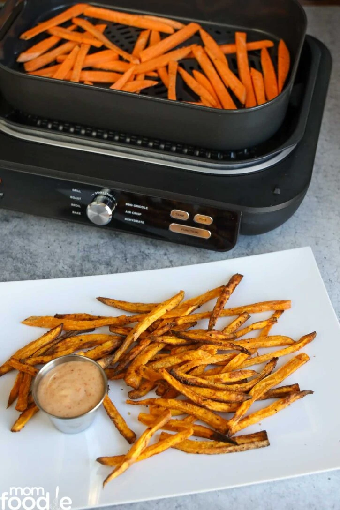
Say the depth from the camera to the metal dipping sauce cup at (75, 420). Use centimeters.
72.4 cm from the camera.
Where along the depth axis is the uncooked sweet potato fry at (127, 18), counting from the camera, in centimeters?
I'd say 94.8 cm.
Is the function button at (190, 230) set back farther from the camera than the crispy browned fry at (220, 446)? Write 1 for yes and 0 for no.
1
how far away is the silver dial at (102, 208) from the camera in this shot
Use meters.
The silver dial at (102, 208) sits about 0.845 m away.
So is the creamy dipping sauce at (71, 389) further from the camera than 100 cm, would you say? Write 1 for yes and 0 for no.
0
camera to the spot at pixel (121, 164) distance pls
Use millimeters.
Around 853 mm.
